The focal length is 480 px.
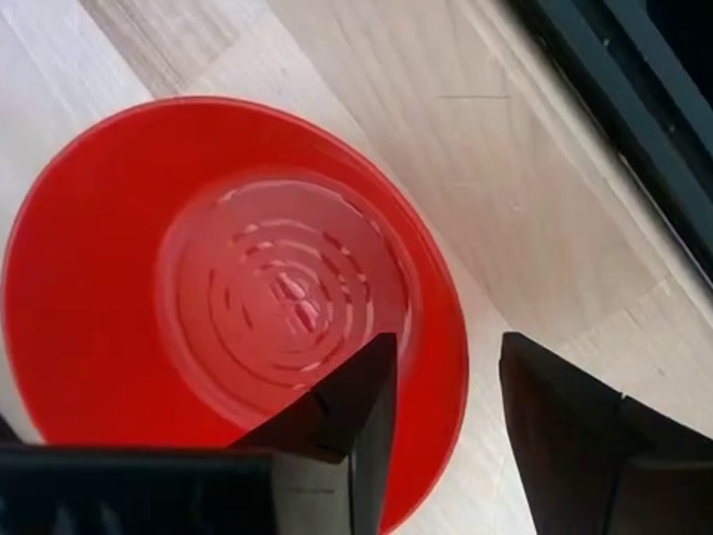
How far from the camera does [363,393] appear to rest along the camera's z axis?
7.5 centimetres

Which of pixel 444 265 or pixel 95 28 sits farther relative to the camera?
pixel 95 28

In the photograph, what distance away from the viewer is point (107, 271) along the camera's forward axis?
14.2 cm

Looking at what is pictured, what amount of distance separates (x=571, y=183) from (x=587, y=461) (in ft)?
0.296

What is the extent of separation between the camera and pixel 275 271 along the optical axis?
5.92 inches

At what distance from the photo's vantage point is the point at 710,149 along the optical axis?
0.120m

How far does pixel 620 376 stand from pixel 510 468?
0.046 m

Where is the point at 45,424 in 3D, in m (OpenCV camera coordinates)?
(-0.080, 0.040, 0.129)

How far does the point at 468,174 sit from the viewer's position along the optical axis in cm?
13.9

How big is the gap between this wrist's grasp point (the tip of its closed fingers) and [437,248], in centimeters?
3.9

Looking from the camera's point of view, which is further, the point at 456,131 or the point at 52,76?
the point at 52,76

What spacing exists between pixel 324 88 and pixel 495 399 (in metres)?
0.109

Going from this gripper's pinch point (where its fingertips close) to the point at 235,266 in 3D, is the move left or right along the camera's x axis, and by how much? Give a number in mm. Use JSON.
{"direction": "left", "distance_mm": 55}

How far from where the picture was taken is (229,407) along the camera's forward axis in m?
0.159

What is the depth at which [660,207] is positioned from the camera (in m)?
0.129

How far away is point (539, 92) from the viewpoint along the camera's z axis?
0.131 meters

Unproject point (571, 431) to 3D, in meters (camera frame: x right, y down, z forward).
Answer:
(0.032, 0.025, 0.069)

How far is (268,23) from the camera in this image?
0.145m

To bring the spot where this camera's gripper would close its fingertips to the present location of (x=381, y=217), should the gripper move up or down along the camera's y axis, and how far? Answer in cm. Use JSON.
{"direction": "up", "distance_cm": 3.5}

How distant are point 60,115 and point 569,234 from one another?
169 mm

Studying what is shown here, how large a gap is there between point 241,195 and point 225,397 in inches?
2.58

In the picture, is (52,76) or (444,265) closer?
(444,265)

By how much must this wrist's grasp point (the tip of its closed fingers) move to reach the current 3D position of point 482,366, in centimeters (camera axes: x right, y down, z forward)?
(2.1, 1.1, 4.0)

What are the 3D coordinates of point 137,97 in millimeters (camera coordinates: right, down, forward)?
(-70, -54, 159)

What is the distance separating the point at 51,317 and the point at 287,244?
6.5 centimetres
